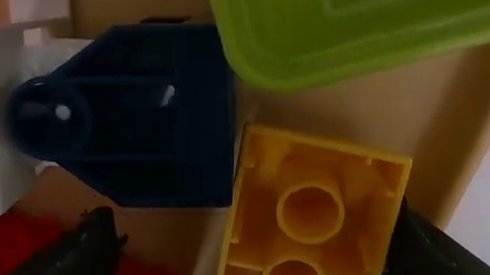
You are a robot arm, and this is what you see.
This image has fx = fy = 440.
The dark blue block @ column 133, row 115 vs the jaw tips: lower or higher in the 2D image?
Higher.

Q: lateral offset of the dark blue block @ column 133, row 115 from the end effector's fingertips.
Left 20mm.

